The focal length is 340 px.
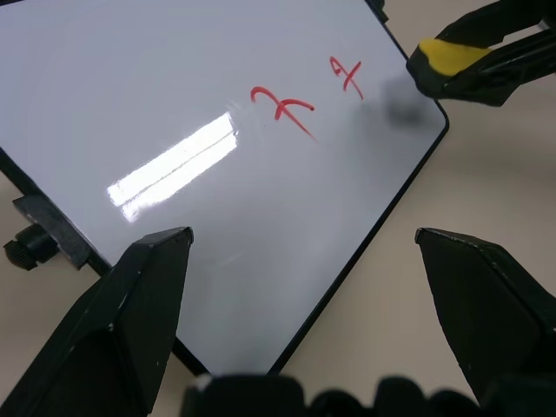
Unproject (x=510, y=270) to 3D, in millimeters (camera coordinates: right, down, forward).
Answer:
(47, 12, 69)

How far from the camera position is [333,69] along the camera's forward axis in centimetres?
22.8

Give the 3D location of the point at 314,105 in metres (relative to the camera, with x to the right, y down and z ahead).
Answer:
(0.023, -0.065, 0.213)

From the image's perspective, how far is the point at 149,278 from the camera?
71 mm

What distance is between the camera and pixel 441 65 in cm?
19.8

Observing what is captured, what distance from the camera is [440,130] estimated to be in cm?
27.7

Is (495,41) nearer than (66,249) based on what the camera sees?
No

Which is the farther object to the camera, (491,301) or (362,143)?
(362,143)

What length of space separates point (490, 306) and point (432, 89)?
171 millimetres

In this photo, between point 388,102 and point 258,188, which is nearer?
point 258,188

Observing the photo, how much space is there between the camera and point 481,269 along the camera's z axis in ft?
0.238

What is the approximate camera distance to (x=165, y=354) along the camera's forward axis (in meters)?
0.079

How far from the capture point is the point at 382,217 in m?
0.225

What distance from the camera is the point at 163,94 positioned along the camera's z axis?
0.165m

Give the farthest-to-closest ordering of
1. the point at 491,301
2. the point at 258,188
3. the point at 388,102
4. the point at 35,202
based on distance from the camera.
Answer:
1. the point at 388,102
2. the point at 258,188
3. the point at 35,202
4. the point at 491,301

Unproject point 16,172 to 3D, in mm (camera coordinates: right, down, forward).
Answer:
(-100, -14, 130)

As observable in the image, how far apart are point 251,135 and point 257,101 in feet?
0.072

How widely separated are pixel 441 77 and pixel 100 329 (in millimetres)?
214

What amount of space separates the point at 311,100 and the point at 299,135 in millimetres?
28

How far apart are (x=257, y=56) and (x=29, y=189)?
0.446ft

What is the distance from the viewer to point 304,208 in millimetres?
193

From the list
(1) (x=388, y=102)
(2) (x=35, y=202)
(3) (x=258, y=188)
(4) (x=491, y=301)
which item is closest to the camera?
(4) (x=491, y=301)

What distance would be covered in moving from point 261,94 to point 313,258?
3.82 inches
